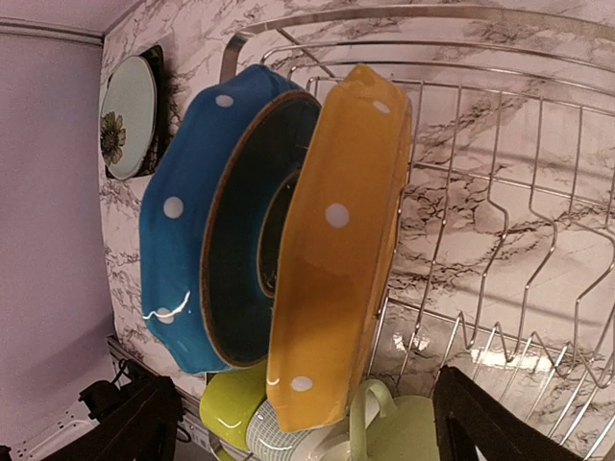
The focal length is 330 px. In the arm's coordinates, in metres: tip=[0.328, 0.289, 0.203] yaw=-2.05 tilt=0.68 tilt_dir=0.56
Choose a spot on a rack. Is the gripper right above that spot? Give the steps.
Rack: at (501, 295)
Spot straight below the gripper: (314, 387)
Error right in the picture ≈ 0.054 m
Error up in the picture ≈ -0.020 m (measured in the arm's xy plane; from this camera angle, the point appears above the landing spot)
Picture right, in the arm's axes = (cos(yaw), sin(yaw)) = (cos(-2.05), sin(-2.05)) = (-0.461, -0.887)
Picture up, in the arm's axes = (-sin(yaw), cos(yaw)) = (0.887, -0.461)
Move = error right · picture right + error up · picture up = 0.054 · (-0.461, -0.887) + (-0.020) · (0.887, -0.461) = (-0.043, -0.039) m
New position = tip + move = (0.328, 0.289) + (-0.043, -0.039) = (0.285, 0.250) m
Length of the move = √((-0.043)² + (-0.039)²) = 0.058 m
Lined up (within 0.02 m)? 0.058 ≥ 0.02, so no
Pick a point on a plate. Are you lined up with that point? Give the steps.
Plate: at (340, 230)
Spot straight below the gripper: (314, 387)
Error right in the picture ≈ 0.005 m
Error up in the picture ≈ 0.051 m
Picture right, in the arm's axes = (cos(yaw), sin(yaw)) = (cos(-2.05), sin(-2.05)) = (-0.461, -0.887)
Picture up, in the arm's axes = (-sin(yaw), cos(yaw)) = (0.887, -0.461)
Move = error right · picture right + error up · picture up = 0.005 · (-0.461, -0.887) + 0.051 · (0.887, -0.461) = (0.043, -0.028) m
New position = tip + move = (0.328, 0.289) + (0.043, -0.028) = (0.371, 0.261) m
Length of the move = √(0.043² + (-0.028)²) = 0.051 m
Lined up (within 0.02 m)? 0.051 ≥ 0.02, so no
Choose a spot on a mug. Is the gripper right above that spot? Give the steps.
Mug: at (233, 394)
Spot straight below the gripper: (314, 387)
Error right in the picture ≈ -0.130 m
Error up in the picture ≈ -0.108 m
Picture right, in the arm's axes = (cos(yaw), sin(yaw)) = (cos(-2.05), sin(-2.05)) = (-0.461, -0.887)
Picture up, in the arm's axes = (-sin(yaw), cos(yaw)) = (0.887, -0.461)
Move = error right · picture right + error up · picture up = -0.130 · (-0.461, -0.887) + (-0.108) · (0.887, -0.461) = (-0.036, 0.165) m
New position = tip + move = (0.328, 0.289) + (-0.036, 0.165) = (0.292, 0.454) m
Length of the move = √((-0.036)² + 0.165²) = 0.169 m
Lined up (within 0.02 m)? 0.169 ≥ 0.02, so no
